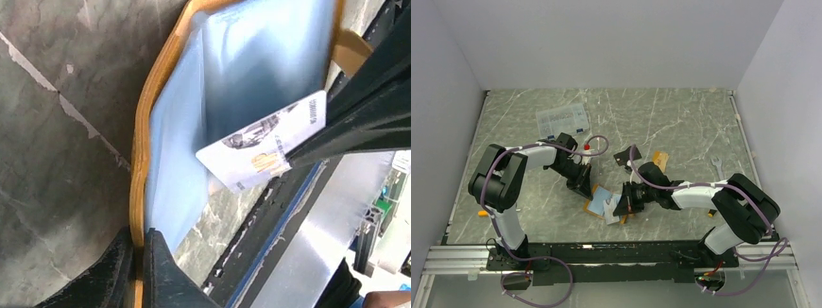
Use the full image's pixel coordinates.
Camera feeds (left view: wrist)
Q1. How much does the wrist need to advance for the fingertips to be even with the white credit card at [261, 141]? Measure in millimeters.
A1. It's 48 mm.

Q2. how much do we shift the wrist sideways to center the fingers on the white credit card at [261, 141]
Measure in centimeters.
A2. Something like 5.0 cm to the right.

